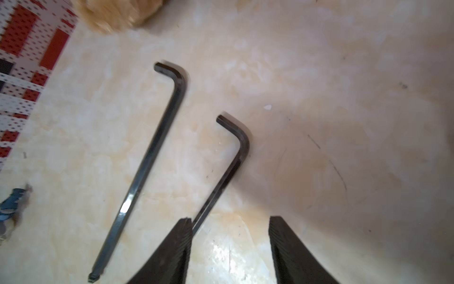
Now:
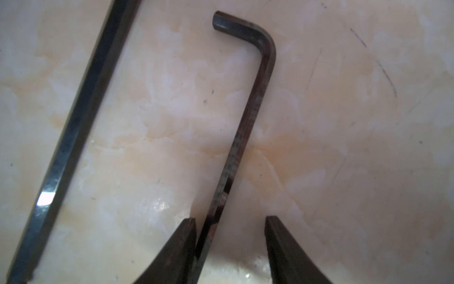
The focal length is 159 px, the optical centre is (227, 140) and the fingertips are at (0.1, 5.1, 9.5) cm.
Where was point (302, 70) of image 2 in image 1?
[271, 162]
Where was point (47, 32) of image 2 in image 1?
[130, 128]
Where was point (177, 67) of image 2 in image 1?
[193, 153]
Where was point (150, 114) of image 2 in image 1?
[175, 181]
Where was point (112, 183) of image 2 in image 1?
[150, 221]
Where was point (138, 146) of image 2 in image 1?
[166, 200]
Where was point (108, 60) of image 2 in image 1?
[157, 146]
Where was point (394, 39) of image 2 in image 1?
[343, 146]
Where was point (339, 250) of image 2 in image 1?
out of view
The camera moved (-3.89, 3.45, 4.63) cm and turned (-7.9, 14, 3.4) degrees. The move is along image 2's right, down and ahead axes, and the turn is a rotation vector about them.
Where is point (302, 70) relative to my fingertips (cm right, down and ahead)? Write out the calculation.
Match in image 1: (271, 162)
Lens distortion: small
With the camera's turn undone = (271, 162) rotated by (7.9, -14, -3.4) degrees = (231, 138)
Parallax in x = 231 − 302 = -71 px
Pixels from centre = 231 − 227 = 4 px
Depth = (focal length × move right − pixels from centre × move ahead) / parallax = (159 × (-3.89) − 4 × 4.63) / (-71) = (-618.51 − 18.52) / (-71) = -637.03 / (-71) = 9.0 cm
Right of the camera ≈ 4.3 cm
Down from the camera ≈ -3.7 cm
From the fingertips = (right, down, depth) − fingertips = (4.3, -3.7, 9.0) − (0.1, 5.1, 9.5) = (4.2, -8.8, -0.5) cm
Between the fingers? no
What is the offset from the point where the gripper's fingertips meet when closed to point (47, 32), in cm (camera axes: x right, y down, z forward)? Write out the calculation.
Match in image 1: (130, 128)
Lens distortion: small
With the camera's turn undone = (130, 128) rotated by (7.9, -14, -3.4) degrees = (61, 109)
Parallax in y = 109 − 32 = 77 px
Pixels from centre = 109 − 140 = -31 px
Depth = (focal length × move down − pixels from centre × move ahead) / parallax = (159 × 3.45 − (-31) × 4.63) / 77 = (548.55 − (-143.53)) / 77 = 692.08 / 77 = 9.0 cm
Right of the camera ≈ -10.2 cm
Down from the camera ≈ -5.7 cm
From the fingertips = (right, down, depth) − fingertips = (-10.2, -5.7, 9.0) − (0.1, 5.1, 9.5) = (-10.3, -10.8, -0.5) cm
Between the fingers? no
